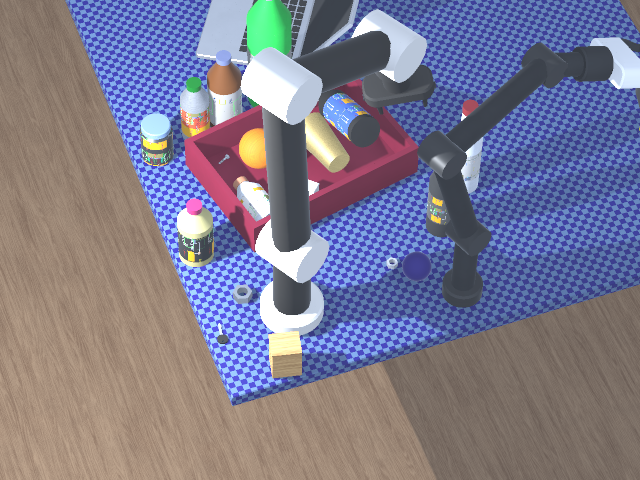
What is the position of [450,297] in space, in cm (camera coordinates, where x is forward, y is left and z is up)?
(419.3, -24.6, -10.9)

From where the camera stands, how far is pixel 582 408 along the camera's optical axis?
491.5cm

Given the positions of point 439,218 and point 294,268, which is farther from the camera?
point 439,218

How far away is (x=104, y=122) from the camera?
17.732 feet

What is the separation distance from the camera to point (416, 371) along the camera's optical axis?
496.9 centimetres

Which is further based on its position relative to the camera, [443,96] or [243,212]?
[443,96]

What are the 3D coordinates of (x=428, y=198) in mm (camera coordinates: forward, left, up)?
(4254, -208, 79)

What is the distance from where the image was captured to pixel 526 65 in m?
4.04

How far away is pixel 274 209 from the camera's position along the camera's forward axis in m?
3.90

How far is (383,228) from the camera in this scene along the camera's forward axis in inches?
170.20

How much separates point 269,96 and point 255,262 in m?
0.70

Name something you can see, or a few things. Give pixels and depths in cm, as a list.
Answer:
- jar (156, 139): 434.3 cm
- ball (416, 266): 420.4 cm

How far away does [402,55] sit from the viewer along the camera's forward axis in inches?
150.51

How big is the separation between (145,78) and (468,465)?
1098 mm

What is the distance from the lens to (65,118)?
5.41 m

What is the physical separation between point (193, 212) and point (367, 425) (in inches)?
36.30

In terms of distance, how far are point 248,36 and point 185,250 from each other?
1.496 feet

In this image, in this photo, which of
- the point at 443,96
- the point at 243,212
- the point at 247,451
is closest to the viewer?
the point at 243,212
